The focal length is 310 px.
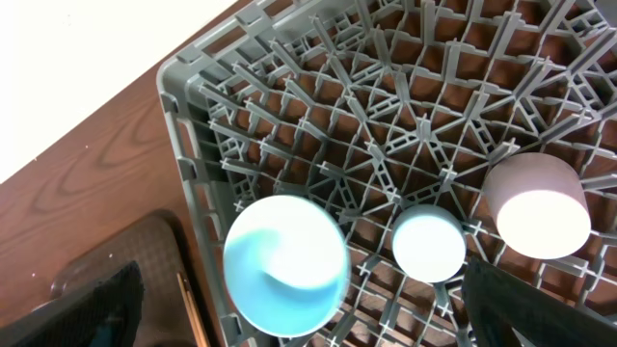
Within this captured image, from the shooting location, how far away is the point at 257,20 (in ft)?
1.267

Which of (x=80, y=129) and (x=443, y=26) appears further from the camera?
(x=80, y=129)

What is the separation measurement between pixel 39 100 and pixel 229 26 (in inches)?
15.09

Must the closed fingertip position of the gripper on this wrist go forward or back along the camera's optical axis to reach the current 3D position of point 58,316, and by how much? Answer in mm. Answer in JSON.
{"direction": "back", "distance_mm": 33}

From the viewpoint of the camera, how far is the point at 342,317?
35.2cm

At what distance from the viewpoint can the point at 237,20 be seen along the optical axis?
1.237 ft

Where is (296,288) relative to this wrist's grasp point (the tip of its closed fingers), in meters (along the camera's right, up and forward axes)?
(-0.008, -0.078, 0.206)

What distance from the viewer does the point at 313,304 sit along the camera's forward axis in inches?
11.12

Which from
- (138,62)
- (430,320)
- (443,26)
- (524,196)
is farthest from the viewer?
(138,62)

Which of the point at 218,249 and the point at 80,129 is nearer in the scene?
the point at 218,249

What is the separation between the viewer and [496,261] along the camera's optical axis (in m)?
0.316

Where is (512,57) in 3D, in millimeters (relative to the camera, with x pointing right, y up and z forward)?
(223, 124, 335)

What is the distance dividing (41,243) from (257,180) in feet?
1.603

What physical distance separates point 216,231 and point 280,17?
0.922 feet

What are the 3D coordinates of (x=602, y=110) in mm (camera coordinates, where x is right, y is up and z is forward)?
(286, 59, 299)

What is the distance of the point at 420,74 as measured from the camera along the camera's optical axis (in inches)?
14.59

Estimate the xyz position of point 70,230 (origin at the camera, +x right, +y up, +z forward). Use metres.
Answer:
(-0.434, -0.109, 0.574)

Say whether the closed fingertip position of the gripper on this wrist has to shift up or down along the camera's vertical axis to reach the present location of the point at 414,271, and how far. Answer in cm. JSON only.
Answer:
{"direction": "down", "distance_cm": 4.8}

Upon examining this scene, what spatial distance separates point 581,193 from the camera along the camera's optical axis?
24.3 cm

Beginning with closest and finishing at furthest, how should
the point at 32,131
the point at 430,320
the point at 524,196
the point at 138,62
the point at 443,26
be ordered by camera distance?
the point at 524,196 → the point at 430,320 → the point at 443,26 → the point at 138,62 → the point at 32,131

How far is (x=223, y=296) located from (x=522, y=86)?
38.5cm

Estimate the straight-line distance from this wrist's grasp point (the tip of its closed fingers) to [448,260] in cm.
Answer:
19.9

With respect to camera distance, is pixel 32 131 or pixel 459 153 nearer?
pixel 459 153

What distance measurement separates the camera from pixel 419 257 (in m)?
0.260

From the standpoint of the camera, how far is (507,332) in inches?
3.02

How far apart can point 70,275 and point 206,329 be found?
301 mm
